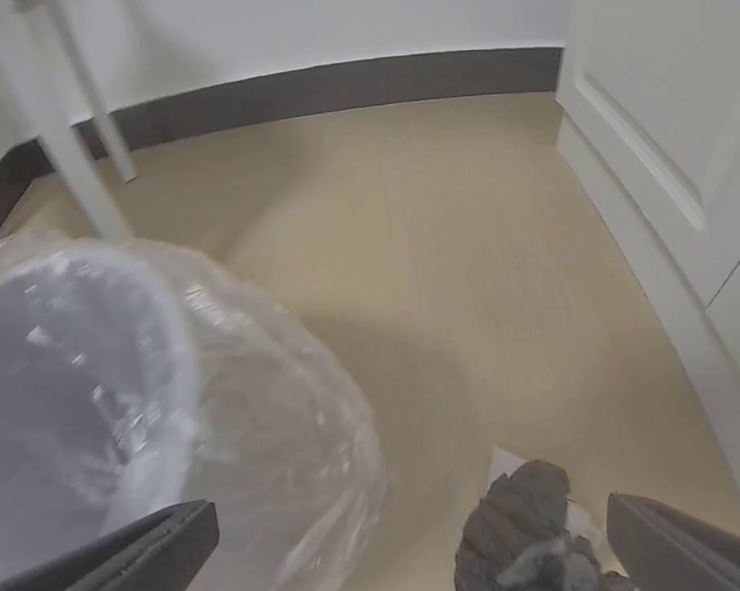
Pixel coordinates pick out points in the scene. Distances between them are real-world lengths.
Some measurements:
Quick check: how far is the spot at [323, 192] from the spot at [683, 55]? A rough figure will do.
48 centimeters

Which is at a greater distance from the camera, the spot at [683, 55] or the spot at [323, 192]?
the spot at [323, 192]

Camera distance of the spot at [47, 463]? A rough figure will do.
24 centimeters

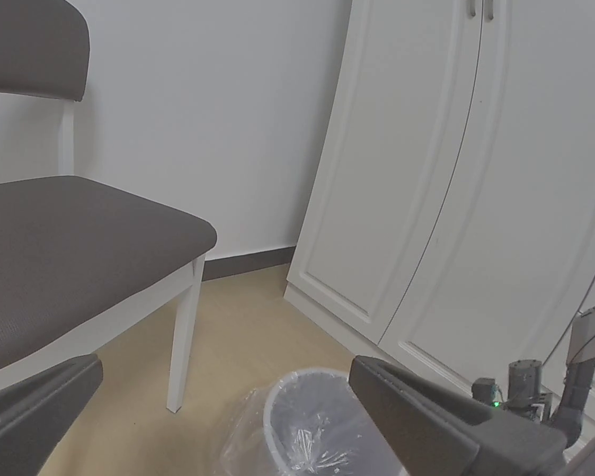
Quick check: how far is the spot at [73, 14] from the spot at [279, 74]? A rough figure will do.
68 centimeters

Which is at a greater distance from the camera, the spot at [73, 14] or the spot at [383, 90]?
the spot at [383, 90]

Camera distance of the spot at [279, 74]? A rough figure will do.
86 centimeters

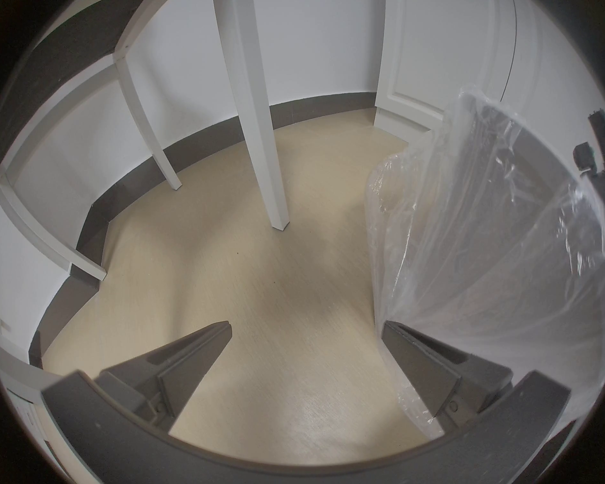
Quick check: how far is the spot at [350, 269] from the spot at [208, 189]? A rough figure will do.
39 centimeters

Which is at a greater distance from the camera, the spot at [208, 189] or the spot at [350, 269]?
the spot at [208, 189]

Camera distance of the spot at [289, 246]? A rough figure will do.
28 centimeters

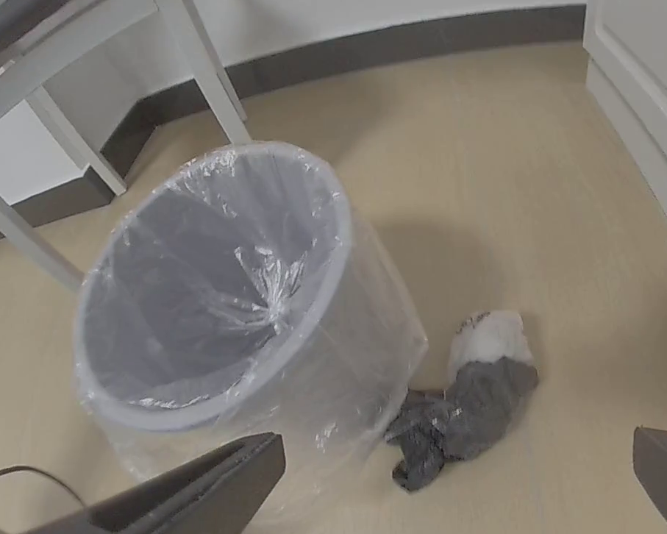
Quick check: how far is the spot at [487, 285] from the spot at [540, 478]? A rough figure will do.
23 centimeters

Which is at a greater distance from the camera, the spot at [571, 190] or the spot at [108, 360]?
the spot at [571, 190]

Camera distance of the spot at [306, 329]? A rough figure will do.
21 centimeters

